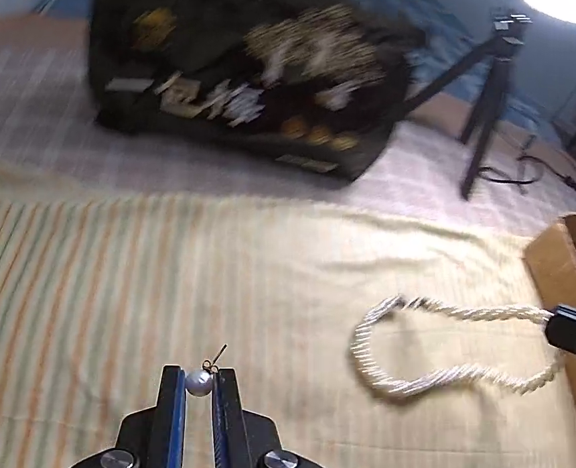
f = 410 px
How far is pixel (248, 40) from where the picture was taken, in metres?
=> Around 0.260 metres
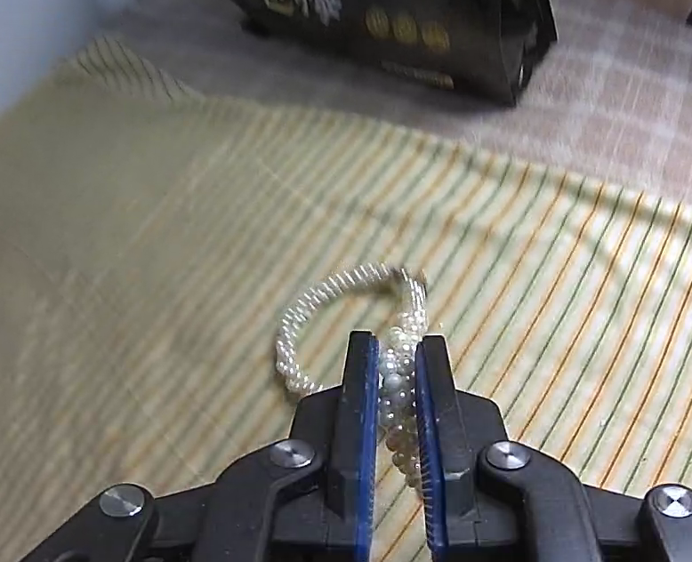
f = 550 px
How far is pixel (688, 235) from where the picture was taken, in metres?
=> Around 0.208 metres
